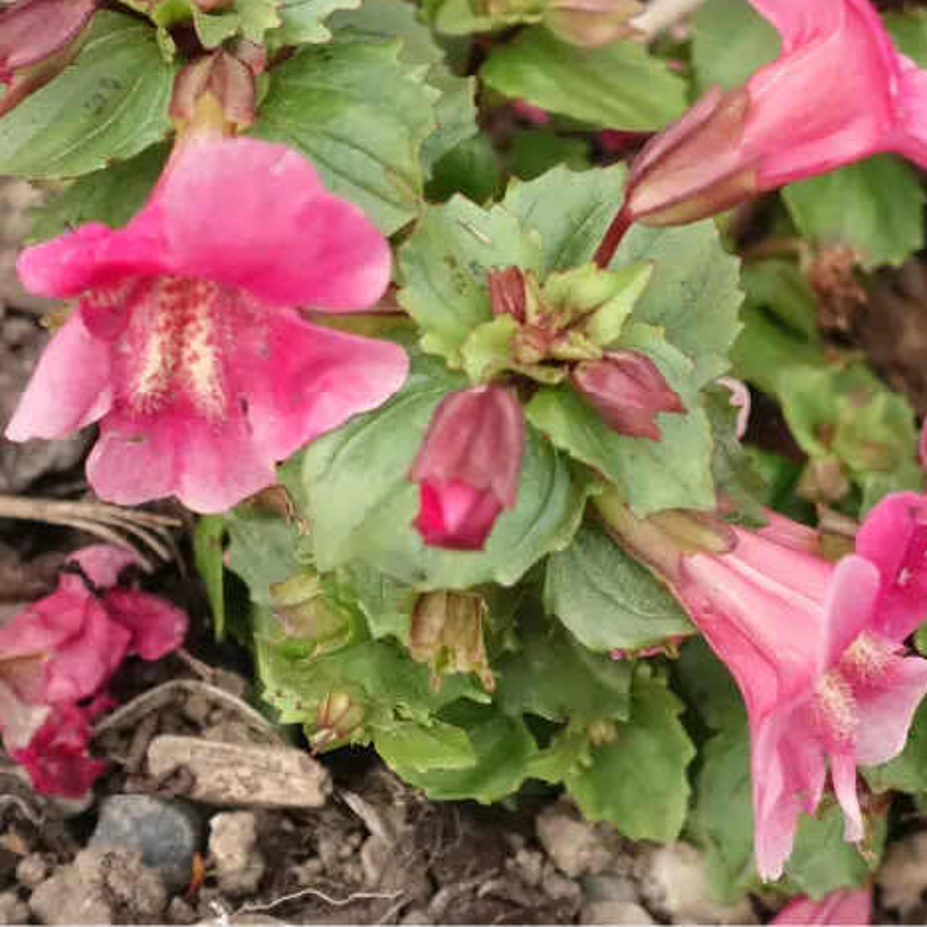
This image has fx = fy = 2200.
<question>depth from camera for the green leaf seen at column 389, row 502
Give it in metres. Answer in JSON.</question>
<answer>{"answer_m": 0.229}</answer>
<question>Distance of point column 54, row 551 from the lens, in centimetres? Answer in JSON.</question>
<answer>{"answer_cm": 30.3}</answer>
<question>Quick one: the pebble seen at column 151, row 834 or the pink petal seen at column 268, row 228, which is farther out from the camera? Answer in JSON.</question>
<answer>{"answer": "pebble"}</answer>
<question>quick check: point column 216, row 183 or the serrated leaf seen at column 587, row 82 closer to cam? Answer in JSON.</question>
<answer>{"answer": "point column 216, row 183"}</answer>
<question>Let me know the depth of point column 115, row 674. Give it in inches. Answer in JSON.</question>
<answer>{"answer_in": 11.5}</answer>
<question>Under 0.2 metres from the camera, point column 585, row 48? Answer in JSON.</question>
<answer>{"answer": false}</answer>
